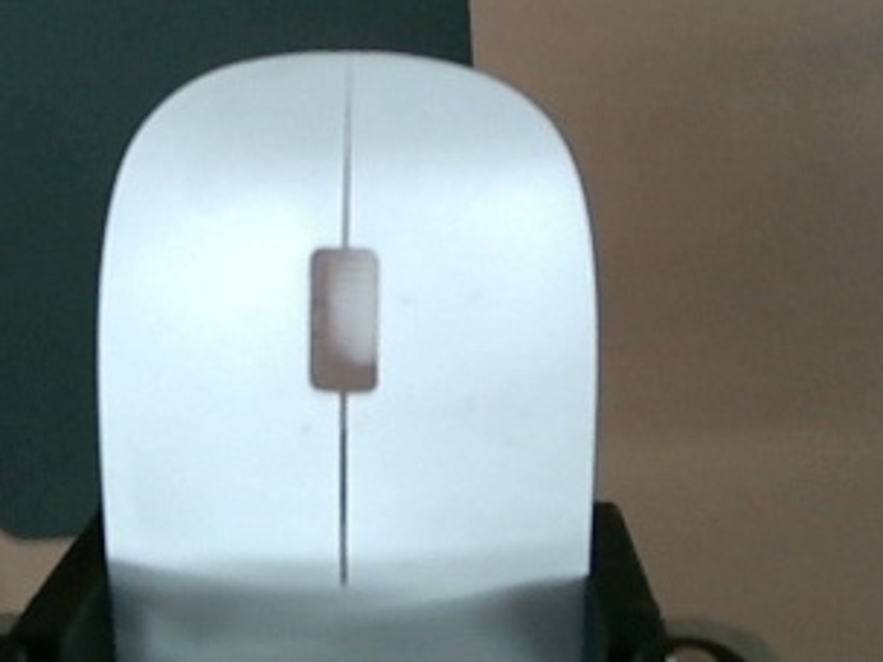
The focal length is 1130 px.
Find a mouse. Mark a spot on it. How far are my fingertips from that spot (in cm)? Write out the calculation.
Where the fingertips would meet: at (356, 594), depth: about 16.4 cm
Mouse: at (350, 309), depth: about 12.7 cm
Ahead = object depth - fingertip depth = 12.7 - 16.4 = -3.7 cm
Right of the fingertips: about 0.2 cm
Down from the fingertips: about -4.6 cm
Total distance = sqrt(ahead^2 + right^2 + down^2) = sqrt((-3.7)^2 + 0.2^2 + (-4.6)^2) = 5.9 cm
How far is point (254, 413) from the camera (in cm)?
12.8
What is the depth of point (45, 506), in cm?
35.8
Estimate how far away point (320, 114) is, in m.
0.13
